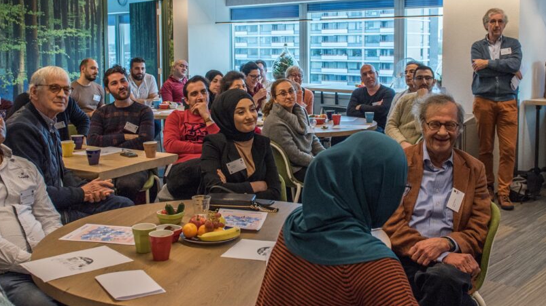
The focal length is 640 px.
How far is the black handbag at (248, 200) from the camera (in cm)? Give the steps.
Edge pixels: (209, 197), (274, 200)
Actual size ≈ 28.6 cm
Apparent size = sqrt((274 - 209)^2 + (200 - 197)^2) = 65 px
Distance from the camera = focal length * actual size / apparent size = 640 * 28.6 / 65 = 281.6 cm
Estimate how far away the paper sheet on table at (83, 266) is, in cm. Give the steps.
Edge pixels: (30, 273), (121, 254)
Actual size ≈ 31.2 cm
Apparent size = sqrt((121 - 30)^2 + (273 - 254)^2) = 93 px
Distance from the camera = focal length * actual size / apparent size = 640 * 31.2 / 93 = 214.7 cm
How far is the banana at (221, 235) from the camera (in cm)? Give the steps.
Edge pixels: (197, 237), (240, 232)
Actual size ≈ 15.6 cm
Apparent size = sqrt((240 - 197)^2 + (237 - 232)^2) = 43 px
Distance from the camera = focal length * actual size / apparent size = 640 * 15.6 / 43 = 232.2 cm
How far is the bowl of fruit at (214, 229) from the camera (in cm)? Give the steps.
Edge pixels: (181, 229), (240, 229)
Actual size ≈ 22.1 cm
Apparent size = 240 - 181 = 59 px
Distance from the camera = focal length * actual size / apparent size = 640 * 22.1 / 59 = 239.7 cm
